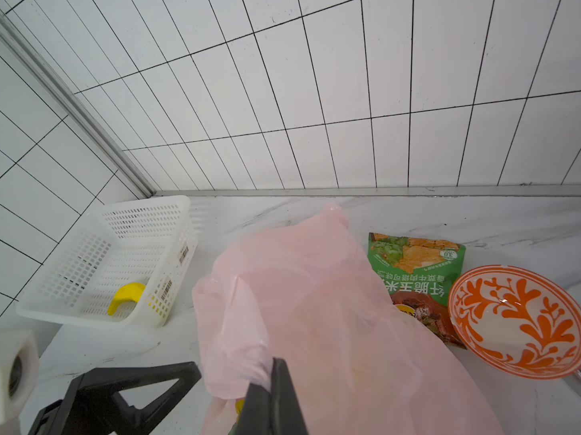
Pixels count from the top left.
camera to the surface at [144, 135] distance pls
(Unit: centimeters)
65.3 cm.

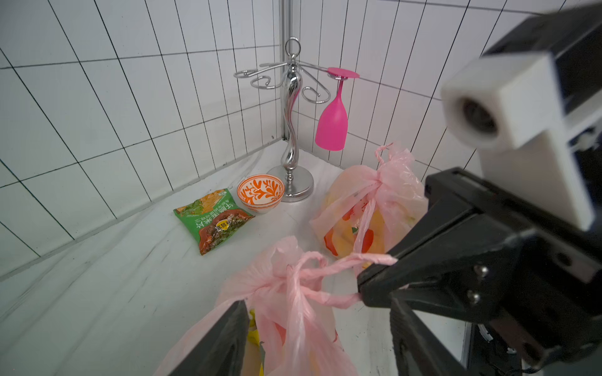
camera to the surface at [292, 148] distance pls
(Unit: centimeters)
56.5 cm.

